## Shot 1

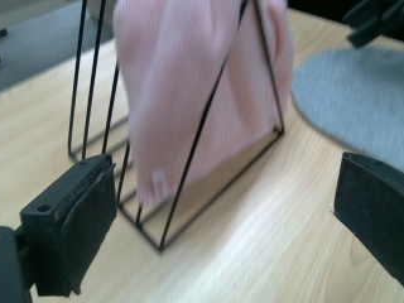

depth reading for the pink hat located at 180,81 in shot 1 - 7 inches
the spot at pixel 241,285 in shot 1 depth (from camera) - 9 inches
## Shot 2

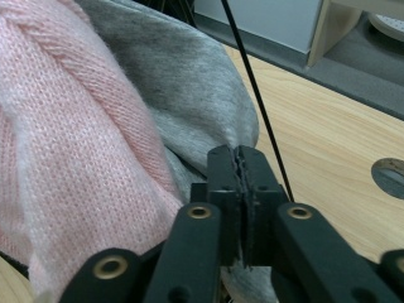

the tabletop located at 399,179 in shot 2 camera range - 10 inches
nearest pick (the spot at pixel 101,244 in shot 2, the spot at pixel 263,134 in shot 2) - The spot at pixel 101,244 in shot 2
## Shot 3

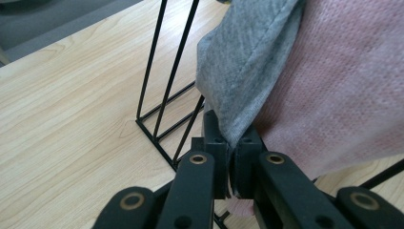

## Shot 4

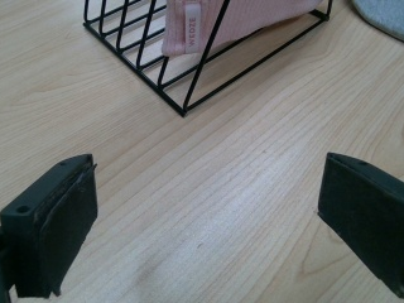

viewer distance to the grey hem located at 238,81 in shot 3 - 3 inches
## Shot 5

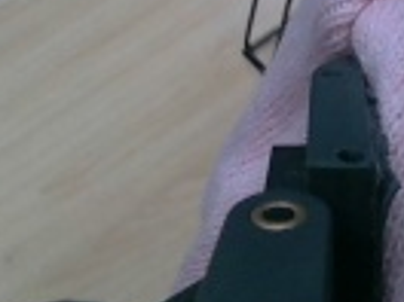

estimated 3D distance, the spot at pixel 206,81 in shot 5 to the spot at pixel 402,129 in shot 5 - 14 inches
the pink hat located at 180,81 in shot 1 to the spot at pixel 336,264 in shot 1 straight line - 8 inches
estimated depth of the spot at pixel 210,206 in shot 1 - 10 inches
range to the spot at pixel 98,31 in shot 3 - 12 inches
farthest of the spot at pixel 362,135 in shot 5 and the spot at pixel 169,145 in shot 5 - The spot at pixel 169,145 in shot 5
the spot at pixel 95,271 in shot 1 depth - 9 inches
